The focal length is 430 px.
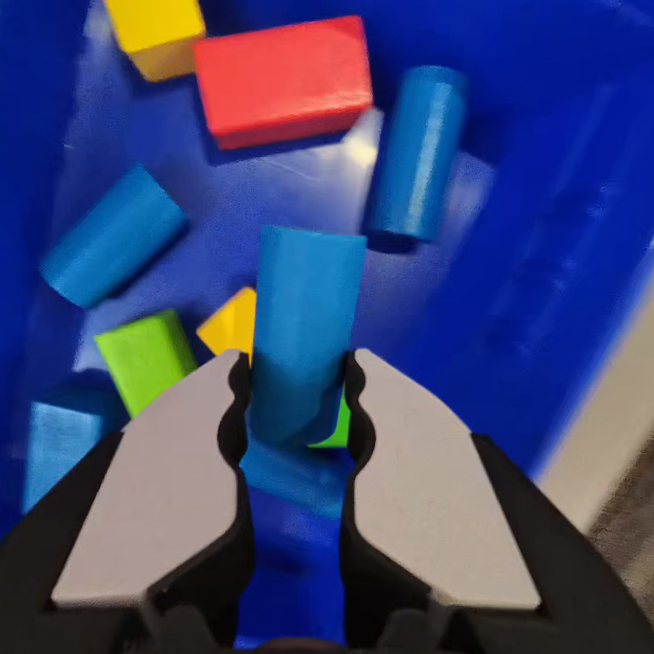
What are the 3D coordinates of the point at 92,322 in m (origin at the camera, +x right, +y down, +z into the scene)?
(-0.116, 0.001, 0.206)

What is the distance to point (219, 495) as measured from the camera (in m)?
0.073

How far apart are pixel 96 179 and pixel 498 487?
0.668 feet

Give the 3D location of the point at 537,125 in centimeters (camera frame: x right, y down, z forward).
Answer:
(8.4, -7.8, 19.6)

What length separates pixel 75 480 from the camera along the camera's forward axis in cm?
7.4

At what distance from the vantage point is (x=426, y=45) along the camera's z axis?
0.181 metres

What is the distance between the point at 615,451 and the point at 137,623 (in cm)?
27.9

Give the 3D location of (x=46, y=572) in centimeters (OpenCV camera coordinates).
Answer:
(-4.3, 3.7, 5.7)

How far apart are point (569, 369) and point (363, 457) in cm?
8.1

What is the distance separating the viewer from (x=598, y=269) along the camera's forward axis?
141mm

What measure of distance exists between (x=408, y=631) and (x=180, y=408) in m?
0.067

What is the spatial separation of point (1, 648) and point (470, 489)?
0.076 metres

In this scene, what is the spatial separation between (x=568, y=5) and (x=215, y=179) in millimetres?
137

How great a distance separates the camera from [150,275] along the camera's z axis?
20.7 cm

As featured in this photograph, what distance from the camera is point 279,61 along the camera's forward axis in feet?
0.569

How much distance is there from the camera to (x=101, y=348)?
6.99 inches

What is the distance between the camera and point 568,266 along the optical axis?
15.1 centimetres

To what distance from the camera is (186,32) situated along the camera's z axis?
16.8 centimetres
